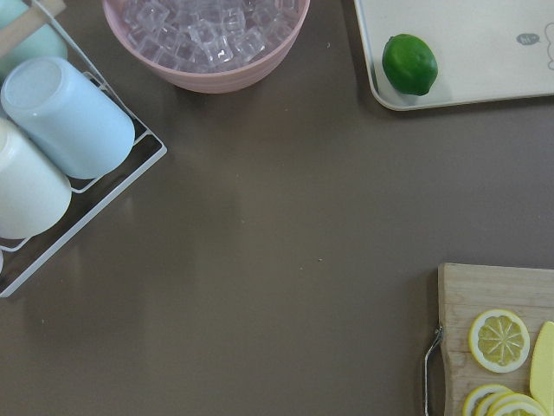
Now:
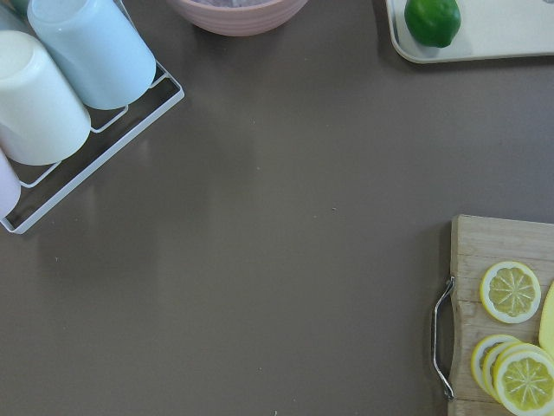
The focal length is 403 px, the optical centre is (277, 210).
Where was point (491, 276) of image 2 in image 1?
[479, 325]
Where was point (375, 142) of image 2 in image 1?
[358, 191]
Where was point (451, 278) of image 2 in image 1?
[439, 328]
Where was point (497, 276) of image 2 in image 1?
[485, 324]
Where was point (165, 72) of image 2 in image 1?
[147, 129]
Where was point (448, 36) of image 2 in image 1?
[426, 85]
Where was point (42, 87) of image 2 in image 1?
[19, 169]
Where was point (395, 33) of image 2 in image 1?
[373, 81]
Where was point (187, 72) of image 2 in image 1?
[169, 127]
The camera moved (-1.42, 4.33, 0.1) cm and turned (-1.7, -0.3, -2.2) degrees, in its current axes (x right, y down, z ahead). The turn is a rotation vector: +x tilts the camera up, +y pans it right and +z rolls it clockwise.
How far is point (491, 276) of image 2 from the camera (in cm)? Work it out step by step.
Same point in image 1: (479, 325)
Lens distortion: small
With the camera's turn undone = (479, 325) rotated by (1.7, 0.3, 2.2) degrees = (476, 320)
Disparity in y = 320 − 276 = 44 px
Pixels from centre = 320 − 210 = 110 px
Depth = (focal length × move down − pixels from centre × move ahead) / disparity = (403 × 4.33 − 110 × 0.1) / 44 = (1744.99 − 11) / 44 = 1733.99 / 44 = 39.4 cm
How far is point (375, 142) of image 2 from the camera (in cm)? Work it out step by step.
Same point in image 1: (358, 191)
Lens distortion: small
With the camera's turn undone = (358, 191) rotated by (1.7, 0.3, 2.2) degrees = (361, 182)
Disparity in y = 182 − 142 = 40 px
Pixels from centre = 182 − 210 = -28 px
Depth = (focal length × move down − pixels from centre × move ahead) / disparity = (403 × 4.33 − (-28) × 0.1) / 40 = (1744.99 − (-2.8)) / 40 = 1747.79 / 40 = 43.7 cm
